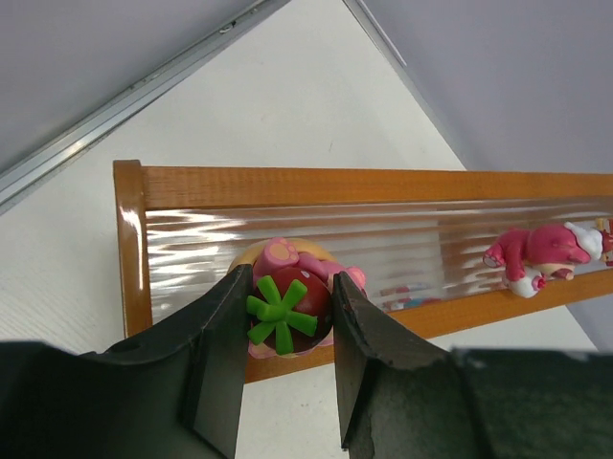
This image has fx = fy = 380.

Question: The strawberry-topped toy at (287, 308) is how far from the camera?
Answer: 12.9 centimetres

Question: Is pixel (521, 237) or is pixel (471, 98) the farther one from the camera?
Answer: Pixel (471, 98)

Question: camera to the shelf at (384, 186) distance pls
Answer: 22.3 centimetres

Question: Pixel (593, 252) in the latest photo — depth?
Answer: 21.6 centimetres

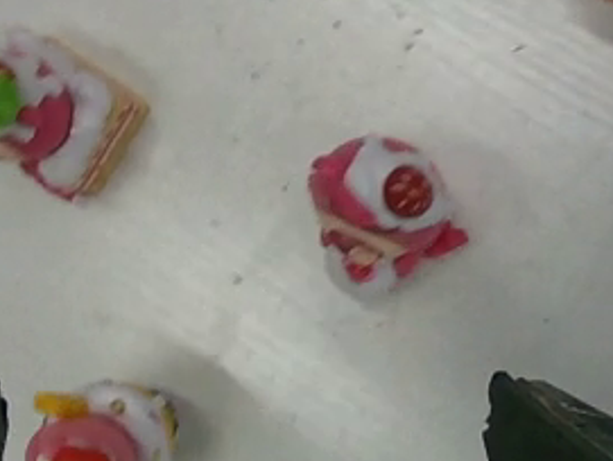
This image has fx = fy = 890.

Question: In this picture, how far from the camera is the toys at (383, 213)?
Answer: 22.7 centimetres

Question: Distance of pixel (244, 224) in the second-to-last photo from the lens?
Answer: 19.0 centimetres

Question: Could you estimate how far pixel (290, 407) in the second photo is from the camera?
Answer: 29.3 centimetres

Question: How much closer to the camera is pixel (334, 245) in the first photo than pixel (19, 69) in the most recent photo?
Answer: 4.1 centimetres

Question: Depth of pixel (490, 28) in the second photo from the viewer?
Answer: 27.8 centimetres

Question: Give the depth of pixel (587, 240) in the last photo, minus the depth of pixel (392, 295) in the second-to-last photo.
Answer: 4.8 centimetres

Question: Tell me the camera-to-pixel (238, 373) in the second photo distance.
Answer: 29.7 centimetres

